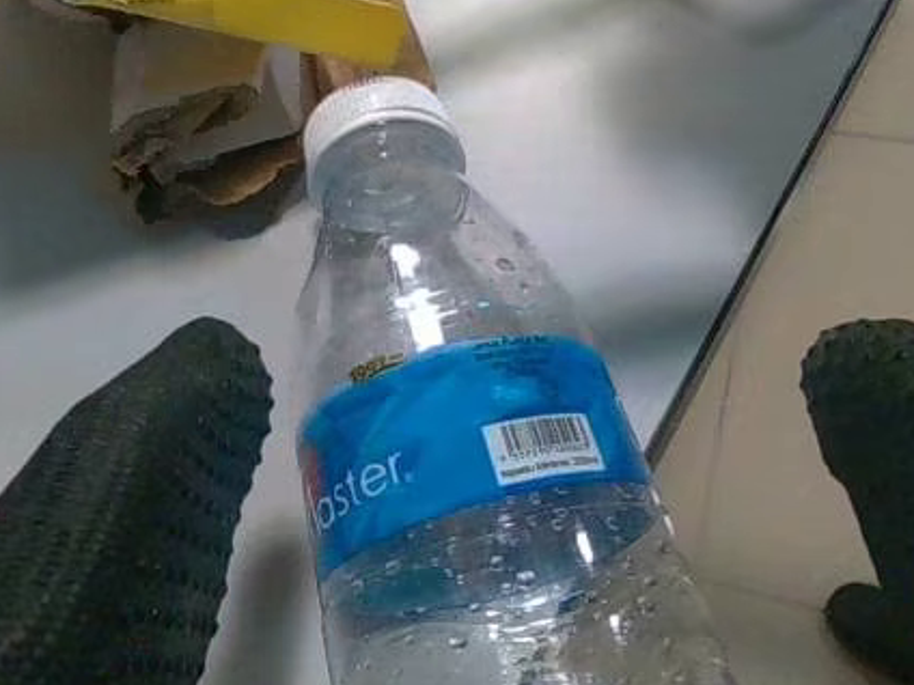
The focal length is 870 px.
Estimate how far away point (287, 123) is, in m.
0.169
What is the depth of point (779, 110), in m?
0.171
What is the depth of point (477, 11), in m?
0.200
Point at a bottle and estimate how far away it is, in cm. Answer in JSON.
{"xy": [477, 509], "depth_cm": 10.1}
